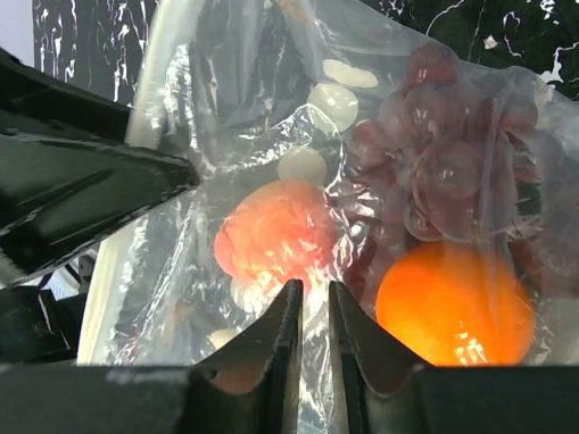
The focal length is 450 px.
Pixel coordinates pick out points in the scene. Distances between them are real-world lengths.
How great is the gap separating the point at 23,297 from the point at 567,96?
0.48 m

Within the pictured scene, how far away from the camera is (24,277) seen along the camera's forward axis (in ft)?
0.59

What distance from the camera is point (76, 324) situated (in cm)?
48.0

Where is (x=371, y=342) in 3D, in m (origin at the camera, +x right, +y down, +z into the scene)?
(0.017, 0.026, 0.089)

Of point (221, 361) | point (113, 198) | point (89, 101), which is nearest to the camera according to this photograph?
point (221, 361)

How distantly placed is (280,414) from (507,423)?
0.179ft

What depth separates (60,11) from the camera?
54.8 centimetres

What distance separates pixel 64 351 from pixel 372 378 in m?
0.47

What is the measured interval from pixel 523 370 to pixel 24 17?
0.74 m

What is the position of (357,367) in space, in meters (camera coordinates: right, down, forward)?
(0.012, 0.027, 0.077)

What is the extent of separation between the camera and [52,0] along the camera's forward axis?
55.7 cm

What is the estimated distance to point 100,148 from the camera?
0.18 meters

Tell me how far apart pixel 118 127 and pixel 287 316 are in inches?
6.08

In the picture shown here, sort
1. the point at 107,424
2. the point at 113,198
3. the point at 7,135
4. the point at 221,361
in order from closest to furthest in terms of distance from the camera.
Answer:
the point at 107,424 → the point at 221,361 → the point at 7,135 → the point at 113,198

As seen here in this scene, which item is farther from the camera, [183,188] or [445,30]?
[445,30]

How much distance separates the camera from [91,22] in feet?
1.65

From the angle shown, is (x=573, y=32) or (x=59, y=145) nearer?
(x=59, y=145)

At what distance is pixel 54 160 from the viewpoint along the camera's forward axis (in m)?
0.17

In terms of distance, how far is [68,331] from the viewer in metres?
0.47

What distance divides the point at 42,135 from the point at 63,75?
0.46 metres

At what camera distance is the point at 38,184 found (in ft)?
0.58

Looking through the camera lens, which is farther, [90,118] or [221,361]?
[90,118]

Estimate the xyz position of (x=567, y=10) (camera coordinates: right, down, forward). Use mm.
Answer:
(130, -97, 202)
